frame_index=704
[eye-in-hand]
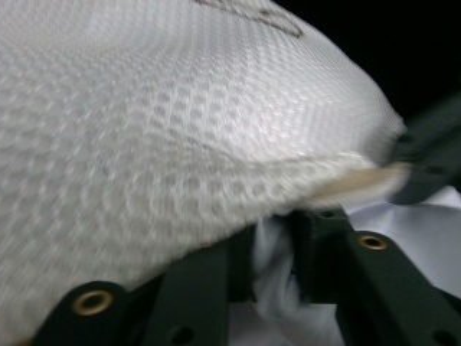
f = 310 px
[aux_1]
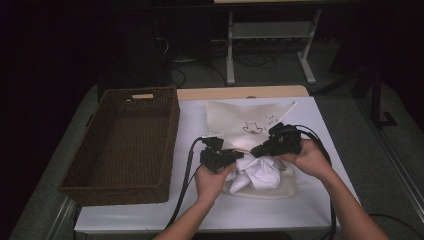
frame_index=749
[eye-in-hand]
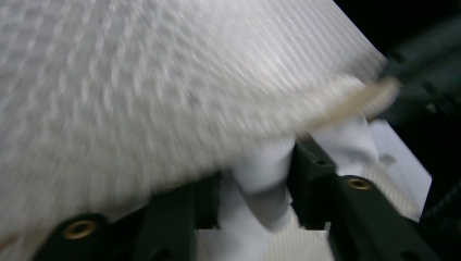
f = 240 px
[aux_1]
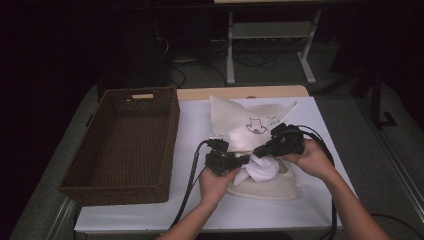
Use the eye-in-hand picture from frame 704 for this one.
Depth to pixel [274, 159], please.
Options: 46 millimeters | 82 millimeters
82 millimeters
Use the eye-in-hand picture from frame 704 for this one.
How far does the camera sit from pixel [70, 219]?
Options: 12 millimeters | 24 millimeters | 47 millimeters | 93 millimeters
93 millimeters
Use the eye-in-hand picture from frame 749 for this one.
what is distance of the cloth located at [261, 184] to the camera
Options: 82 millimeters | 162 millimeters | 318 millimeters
82 millimeters
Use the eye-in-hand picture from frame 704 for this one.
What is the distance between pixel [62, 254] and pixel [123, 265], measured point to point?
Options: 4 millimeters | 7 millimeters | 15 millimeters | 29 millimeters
29 millimeters
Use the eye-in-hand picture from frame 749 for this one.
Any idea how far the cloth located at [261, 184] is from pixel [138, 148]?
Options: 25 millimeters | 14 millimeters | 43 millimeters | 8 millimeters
43 millimeters
